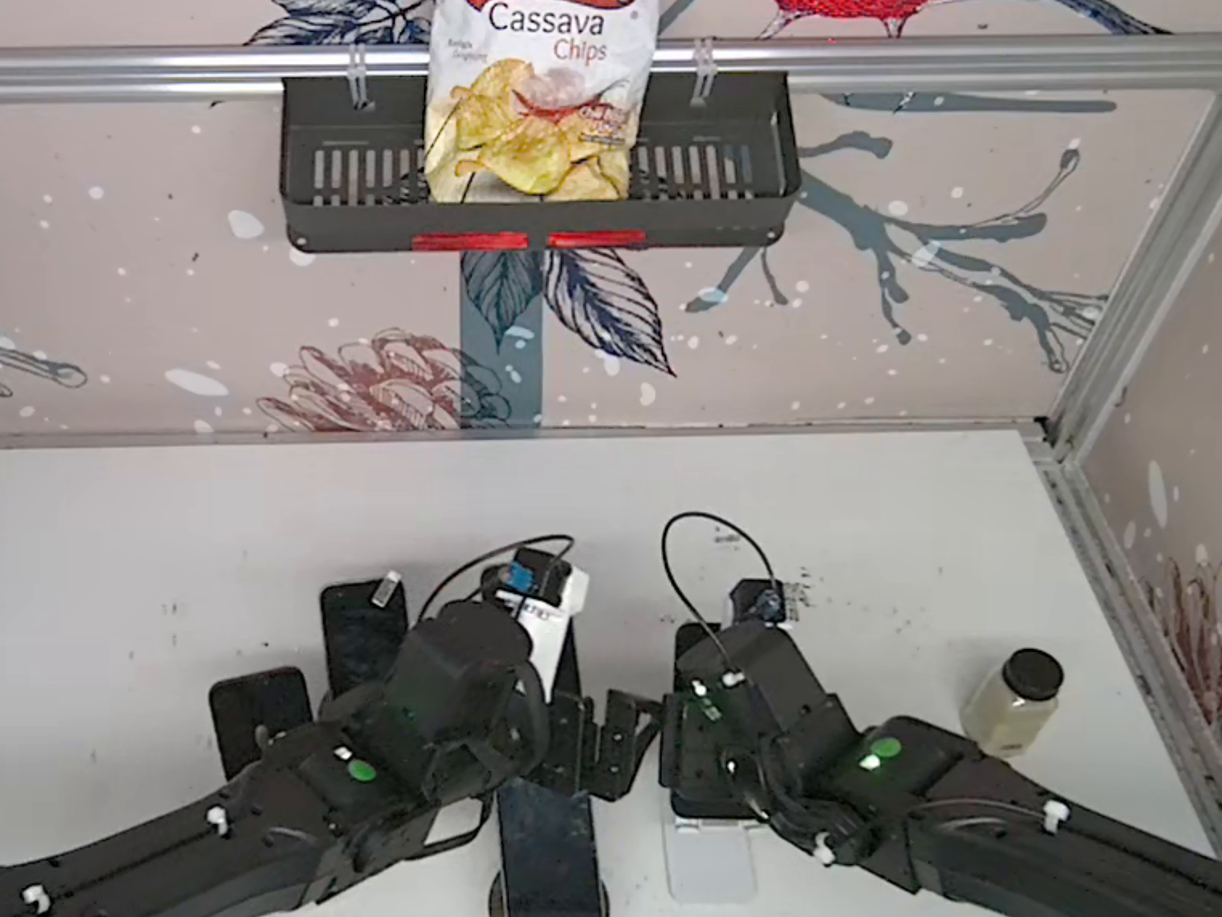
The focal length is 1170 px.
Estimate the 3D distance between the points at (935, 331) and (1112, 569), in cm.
29.9
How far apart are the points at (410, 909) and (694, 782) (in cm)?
26.1
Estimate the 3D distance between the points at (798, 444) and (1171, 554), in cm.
36.6
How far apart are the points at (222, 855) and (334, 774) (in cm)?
8.9
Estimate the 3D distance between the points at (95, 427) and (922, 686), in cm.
87.7
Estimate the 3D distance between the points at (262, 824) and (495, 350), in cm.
74.2
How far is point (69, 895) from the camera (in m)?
0.48
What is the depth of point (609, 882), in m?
0.92
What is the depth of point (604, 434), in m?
1.27
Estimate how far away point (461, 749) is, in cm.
66.9
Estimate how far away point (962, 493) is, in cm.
119.5
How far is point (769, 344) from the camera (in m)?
1.21
